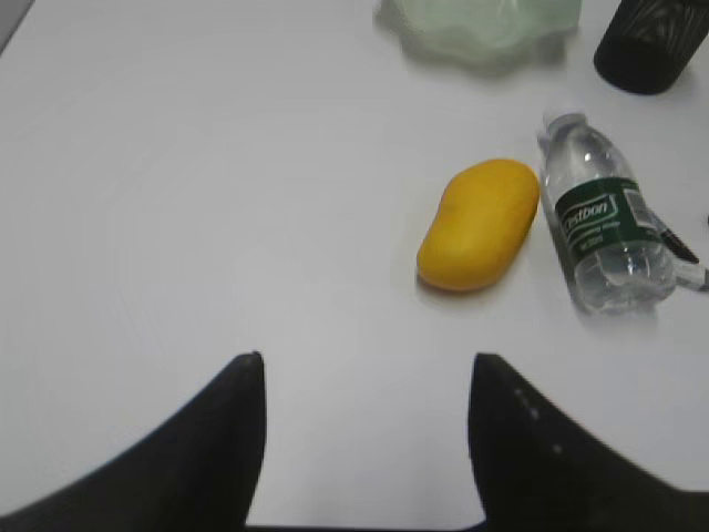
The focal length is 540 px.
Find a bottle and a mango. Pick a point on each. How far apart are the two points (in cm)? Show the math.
Bottle: pixel (624, 270), depth ≈ 34.7 cm
Mango: pixel (485, 213), depth ≈ 36.4 cm
Offset across the image ≈ 9.1 cm
Depth offset = 36.4 − 34.7 = 1.7 cm
Distance = √(offset across the image² + depth offset²) = √(9.1² + 1.7²) = 9.3 cm
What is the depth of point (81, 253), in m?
0.382
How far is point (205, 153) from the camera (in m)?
0.439
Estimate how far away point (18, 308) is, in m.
0.356
